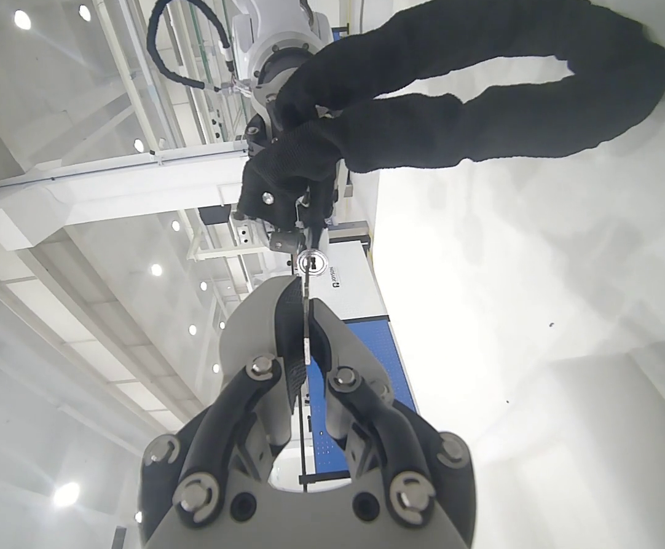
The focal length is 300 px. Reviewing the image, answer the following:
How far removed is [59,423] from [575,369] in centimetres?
627.1

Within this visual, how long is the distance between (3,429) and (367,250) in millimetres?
5518

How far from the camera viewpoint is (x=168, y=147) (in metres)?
4.726

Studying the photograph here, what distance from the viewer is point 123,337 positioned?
505.8 centimetres

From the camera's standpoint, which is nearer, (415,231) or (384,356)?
(415,231)

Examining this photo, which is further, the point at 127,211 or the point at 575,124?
the point at 127,211

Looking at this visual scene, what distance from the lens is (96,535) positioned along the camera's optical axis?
3.769 m

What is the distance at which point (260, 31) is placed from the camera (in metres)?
0.264

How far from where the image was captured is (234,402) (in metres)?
0.078

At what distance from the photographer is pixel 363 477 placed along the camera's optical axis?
0.205ft

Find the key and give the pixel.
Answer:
(306, 335)

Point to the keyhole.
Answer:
(311, 262)

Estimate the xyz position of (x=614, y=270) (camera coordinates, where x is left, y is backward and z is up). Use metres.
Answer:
(-0.158, -0.169, 0.003)

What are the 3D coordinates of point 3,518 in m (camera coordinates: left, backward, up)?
(4.052, -2.639, -2.980)

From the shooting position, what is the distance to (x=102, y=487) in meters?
4.211

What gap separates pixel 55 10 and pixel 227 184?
294.3cm

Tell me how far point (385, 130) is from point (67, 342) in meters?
6.415

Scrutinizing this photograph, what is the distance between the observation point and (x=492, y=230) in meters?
0.284

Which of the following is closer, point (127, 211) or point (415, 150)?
point (415, 150)
